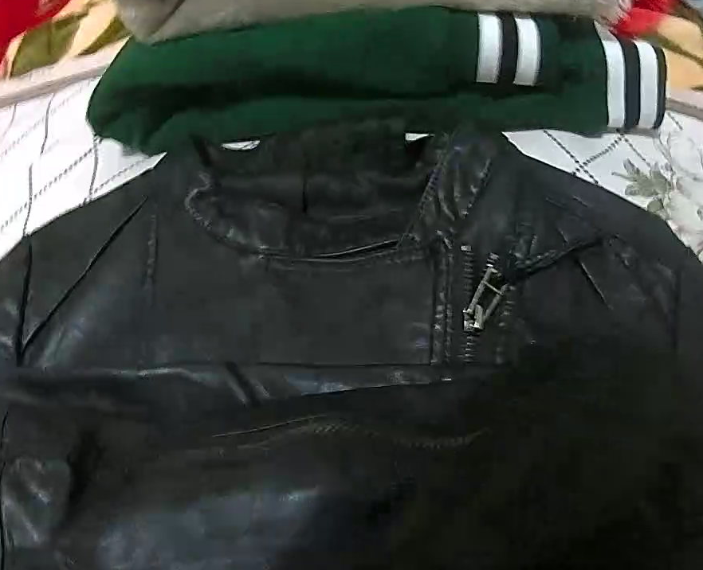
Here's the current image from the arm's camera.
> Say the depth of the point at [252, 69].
Maybe 232 mm.
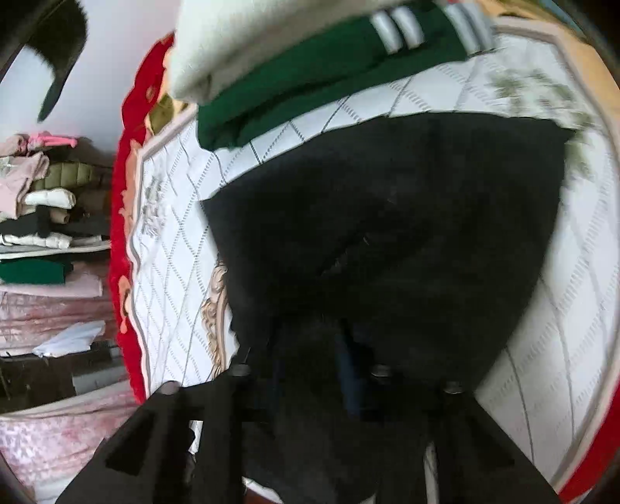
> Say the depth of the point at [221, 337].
Maybe 322 mm.
